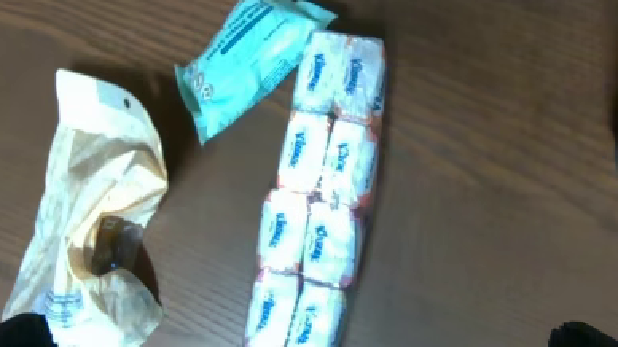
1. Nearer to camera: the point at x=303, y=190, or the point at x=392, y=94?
The point at x=303, y=190.
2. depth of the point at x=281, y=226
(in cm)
34.1 cm.
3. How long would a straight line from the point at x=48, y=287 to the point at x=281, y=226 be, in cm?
18.0 cm.
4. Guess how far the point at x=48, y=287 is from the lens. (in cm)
37.2 cm.
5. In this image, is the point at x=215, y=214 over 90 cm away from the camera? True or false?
False.
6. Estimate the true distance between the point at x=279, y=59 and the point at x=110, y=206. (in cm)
15.9 cm.
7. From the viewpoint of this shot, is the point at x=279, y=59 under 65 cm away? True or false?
True.
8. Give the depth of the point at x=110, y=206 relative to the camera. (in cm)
36.1 cm.
